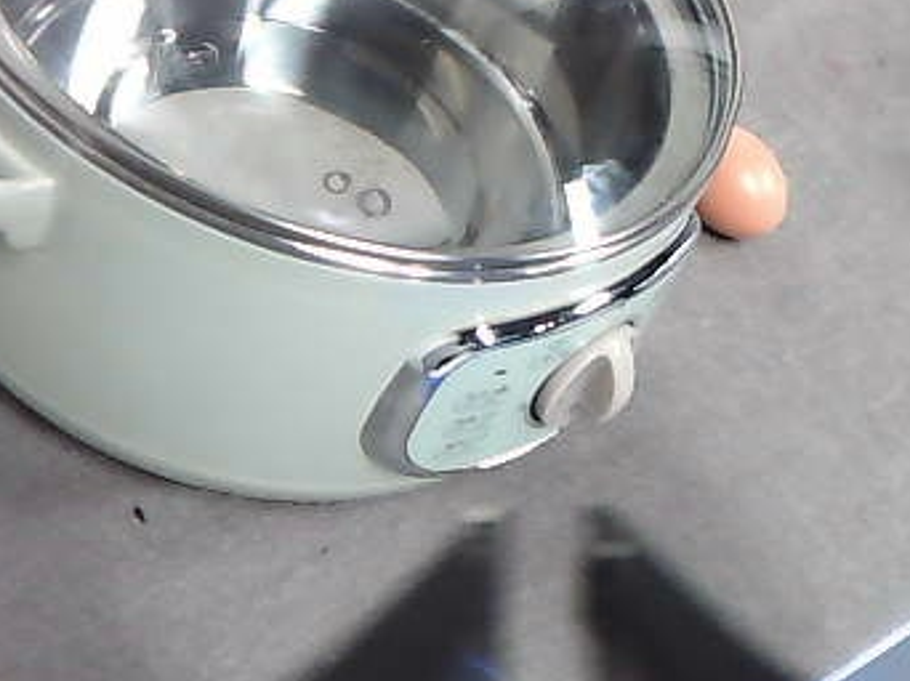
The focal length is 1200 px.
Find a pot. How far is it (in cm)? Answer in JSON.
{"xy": [309, 99], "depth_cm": 47.4}
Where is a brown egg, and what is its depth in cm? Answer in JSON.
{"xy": [743, 206], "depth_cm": 53.7}
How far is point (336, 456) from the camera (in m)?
0.339
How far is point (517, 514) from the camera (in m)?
0.419
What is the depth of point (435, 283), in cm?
28.6
